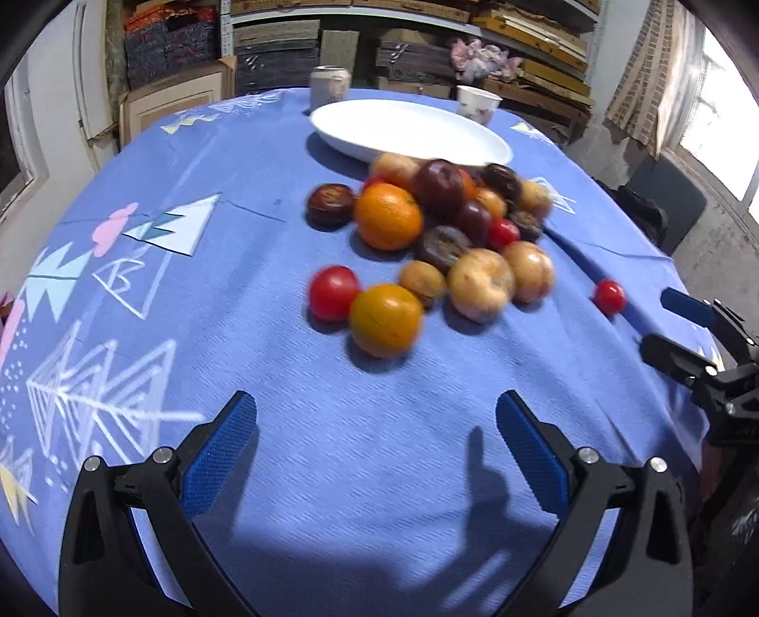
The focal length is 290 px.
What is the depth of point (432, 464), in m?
0.122
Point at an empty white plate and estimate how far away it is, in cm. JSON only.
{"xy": [408, 128], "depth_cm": 36.7}
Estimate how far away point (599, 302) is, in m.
0.191
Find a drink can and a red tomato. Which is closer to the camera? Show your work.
Drink can: pixel (329, 88), depth ≈ 35.4 cm
Red tomato: pixel (333, 292), depth ≈ 15.0 cm
Comparison: 15.0 < 35.4
Closer to the camera: red tomato
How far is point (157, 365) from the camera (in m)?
0.135
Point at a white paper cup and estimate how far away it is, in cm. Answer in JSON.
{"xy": [476, 104], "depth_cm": 35.7}
